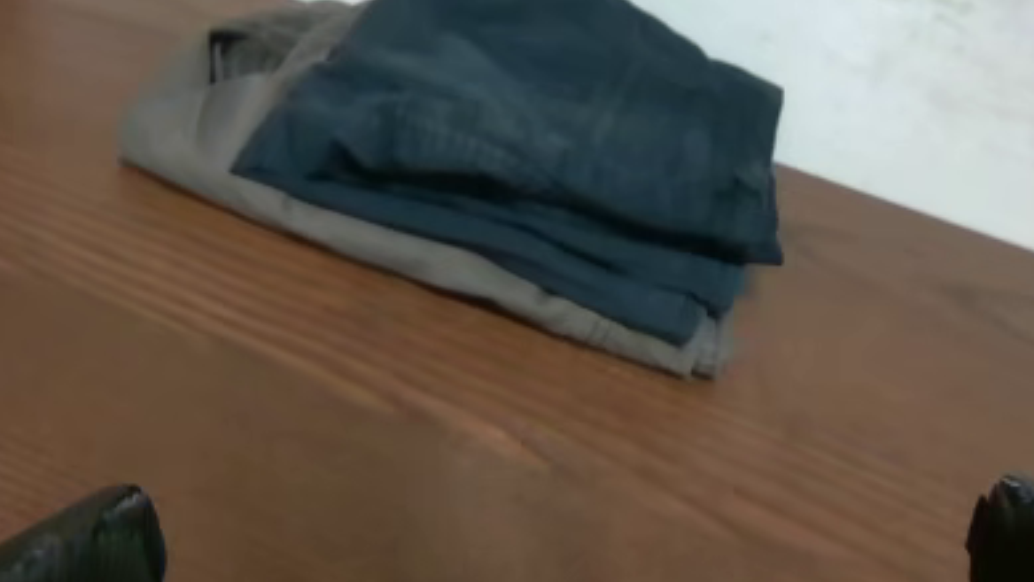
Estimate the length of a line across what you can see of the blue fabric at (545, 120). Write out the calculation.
Actual size ≈ 22.6 cm
Opposite edges: (343, 42), (774, 210)
Apparent size = sqrt((774 - 343)^2 + (210 - 42)^2) = 463 px
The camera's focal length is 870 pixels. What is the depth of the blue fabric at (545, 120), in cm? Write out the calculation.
Distance from the camera = focal length * actual size / apparent size = 870 * 22.6 / 463 = 42.5 cm
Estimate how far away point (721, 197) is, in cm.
42.4
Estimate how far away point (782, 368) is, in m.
0.41
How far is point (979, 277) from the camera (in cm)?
54.4
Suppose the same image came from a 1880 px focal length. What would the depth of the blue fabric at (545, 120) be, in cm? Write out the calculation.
Distance from the camera = focal length * actual size / apparent size = 1880 * 22.6 / 463 = 91.8 cm
